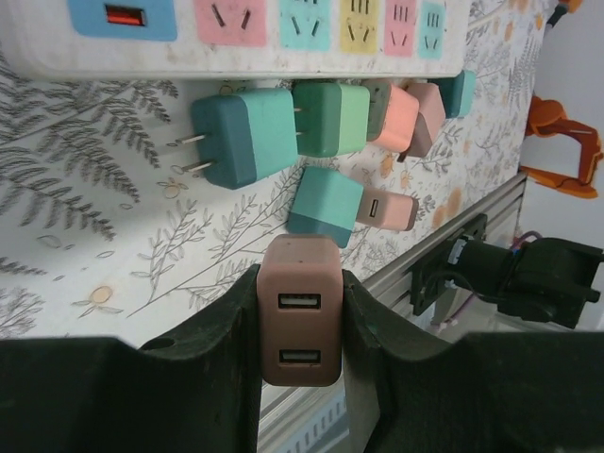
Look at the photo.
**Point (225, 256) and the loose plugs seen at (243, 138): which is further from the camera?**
point (225, 256)

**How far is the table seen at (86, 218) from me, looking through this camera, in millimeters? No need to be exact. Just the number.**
153

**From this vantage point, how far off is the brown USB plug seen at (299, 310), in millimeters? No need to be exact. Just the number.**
112

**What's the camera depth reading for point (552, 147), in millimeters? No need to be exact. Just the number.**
624

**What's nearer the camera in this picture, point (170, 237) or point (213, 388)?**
point (213, 388)

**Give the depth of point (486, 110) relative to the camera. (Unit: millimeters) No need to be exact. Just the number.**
443

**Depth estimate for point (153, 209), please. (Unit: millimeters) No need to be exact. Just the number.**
174

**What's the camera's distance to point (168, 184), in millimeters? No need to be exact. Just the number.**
176

